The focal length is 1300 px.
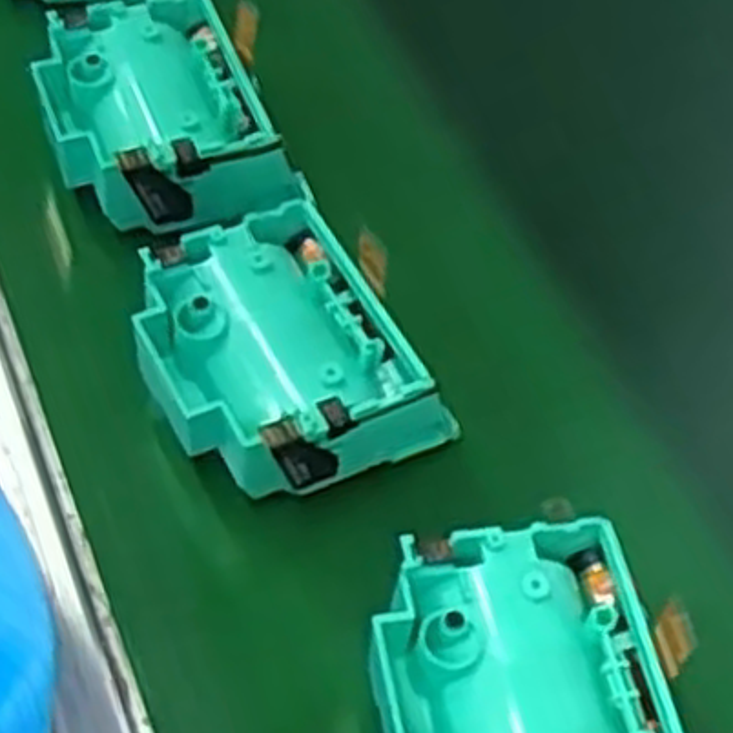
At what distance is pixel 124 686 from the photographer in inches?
12.94

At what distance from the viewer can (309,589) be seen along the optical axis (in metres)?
0.355

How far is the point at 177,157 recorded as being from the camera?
39.5cm

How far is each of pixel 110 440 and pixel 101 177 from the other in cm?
8.5

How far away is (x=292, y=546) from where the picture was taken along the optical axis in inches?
14.25

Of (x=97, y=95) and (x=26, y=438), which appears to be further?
(x=97, y=95)

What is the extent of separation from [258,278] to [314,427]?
0.175 ft

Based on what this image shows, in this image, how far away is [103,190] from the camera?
40.2 centimetres

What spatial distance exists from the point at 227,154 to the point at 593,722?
7.86 inches

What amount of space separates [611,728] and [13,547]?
0.142 meters

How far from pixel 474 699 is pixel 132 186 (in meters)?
0.187

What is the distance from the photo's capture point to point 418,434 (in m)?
0.370

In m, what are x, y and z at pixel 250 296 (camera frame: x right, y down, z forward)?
(-0.033, -0.020, 0.364)

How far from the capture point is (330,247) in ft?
1.257

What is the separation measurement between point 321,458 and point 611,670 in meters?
0.091

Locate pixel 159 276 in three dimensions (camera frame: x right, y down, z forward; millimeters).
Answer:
(-58, -25, 363)

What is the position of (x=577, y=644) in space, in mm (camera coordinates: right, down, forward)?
(49, 65, 311)

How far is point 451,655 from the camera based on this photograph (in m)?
0.309

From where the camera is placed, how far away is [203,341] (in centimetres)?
35.9
